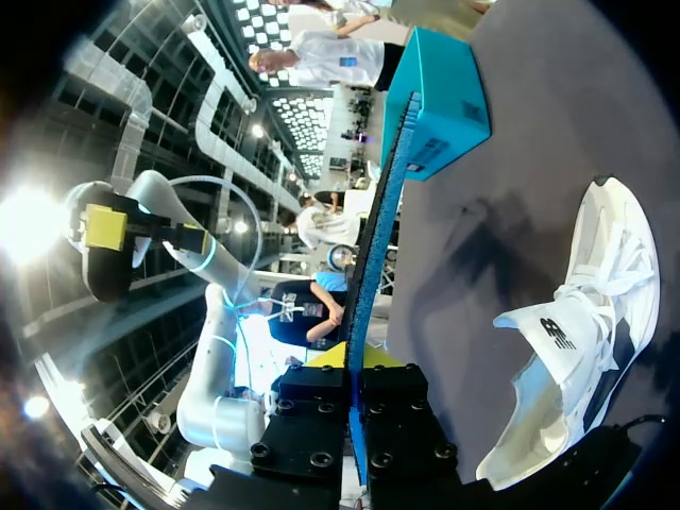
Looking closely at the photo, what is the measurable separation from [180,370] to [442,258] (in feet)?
21.533

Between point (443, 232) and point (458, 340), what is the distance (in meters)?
0.258

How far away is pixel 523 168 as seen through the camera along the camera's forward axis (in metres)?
0.240

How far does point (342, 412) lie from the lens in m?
0.068

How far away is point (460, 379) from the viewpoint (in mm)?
355

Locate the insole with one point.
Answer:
[375, 244]

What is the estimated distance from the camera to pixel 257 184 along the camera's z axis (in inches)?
265.02

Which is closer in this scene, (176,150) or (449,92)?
(449,92)

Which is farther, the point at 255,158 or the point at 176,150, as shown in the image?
the point at 255,158

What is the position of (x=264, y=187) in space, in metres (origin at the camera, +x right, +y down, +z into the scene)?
(-3.202, -2.601, 7.137)

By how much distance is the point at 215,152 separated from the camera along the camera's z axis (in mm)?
4434

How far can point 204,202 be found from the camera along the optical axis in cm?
489.4

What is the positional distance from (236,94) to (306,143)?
3319 mm

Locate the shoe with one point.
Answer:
(580,352)

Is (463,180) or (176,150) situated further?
(176,150)

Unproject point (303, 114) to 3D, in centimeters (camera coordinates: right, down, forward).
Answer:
(-178.0, -508.6, 638.5)

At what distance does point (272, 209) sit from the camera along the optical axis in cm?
757.8

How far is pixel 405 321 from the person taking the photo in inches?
28.59

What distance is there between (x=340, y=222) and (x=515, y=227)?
2351 millimetres
